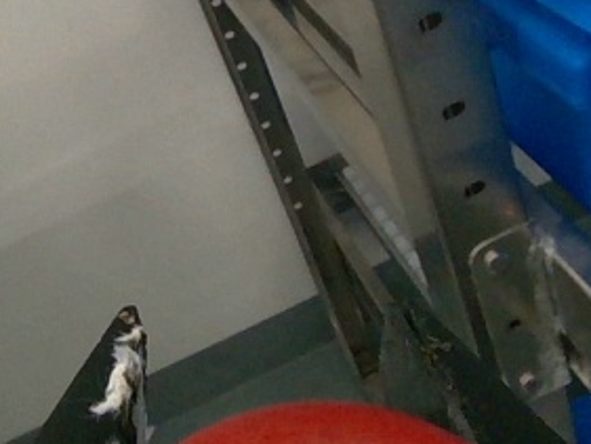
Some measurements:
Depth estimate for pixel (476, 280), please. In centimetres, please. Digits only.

48.9

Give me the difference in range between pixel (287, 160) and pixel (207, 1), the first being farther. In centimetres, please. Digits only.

15.6

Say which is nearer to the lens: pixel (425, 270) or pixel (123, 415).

pixel (123, 415)

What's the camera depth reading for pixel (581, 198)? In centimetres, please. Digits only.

50.8

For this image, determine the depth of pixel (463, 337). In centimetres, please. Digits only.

53.6

